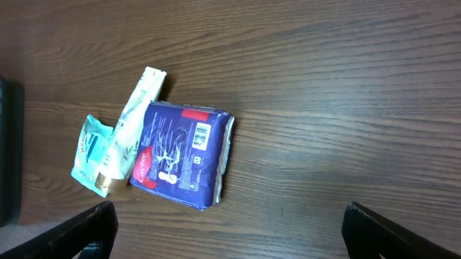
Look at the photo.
side shift to align with the teal packet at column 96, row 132: left: 23 centimeters
forward gap from the fingertips along the approach axis to the teal packet: 29 centimeters
side offset from the gripper to the purple pack: left: 6 centimeters
the purple pack forward distance from tips along the approach axis: 19 centimeters
